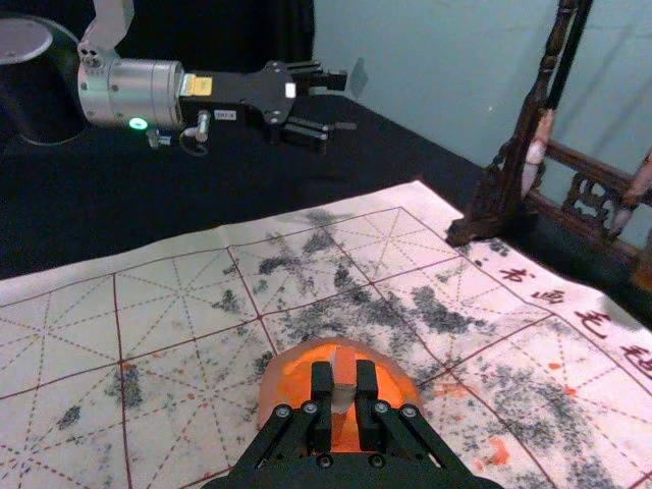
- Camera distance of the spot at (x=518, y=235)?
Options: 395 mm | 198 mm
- 395 mm
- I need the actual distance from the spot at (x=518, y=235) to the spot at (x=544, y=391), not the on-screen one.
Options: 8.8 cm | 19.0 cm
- 19.0 cm
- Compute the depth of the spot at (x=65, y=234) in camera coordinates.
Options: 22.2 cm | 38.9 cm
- 38.9 cm
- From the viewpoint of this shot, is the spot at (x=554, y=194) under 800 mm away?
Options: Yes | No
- Yes
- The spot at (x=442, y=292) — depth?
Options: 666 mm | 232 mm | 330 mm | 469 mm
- 330 mm
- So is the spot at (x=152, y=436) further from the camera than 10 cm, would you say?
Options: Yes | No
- Yes
